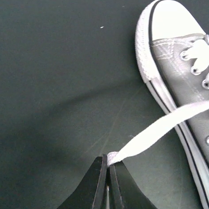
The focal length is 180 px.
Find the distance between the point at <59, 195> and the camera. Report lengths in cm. About 13.7 cm
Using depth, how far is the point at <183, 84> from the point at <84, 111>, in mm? About 93 mm
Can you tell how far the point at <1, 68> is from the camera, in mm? About 153 mm
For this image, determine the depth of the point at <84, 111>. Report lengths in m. About 0.163 m
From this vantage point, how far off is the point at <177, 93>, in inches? About 6.2 in
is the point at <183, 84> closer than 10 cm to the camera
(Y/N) N
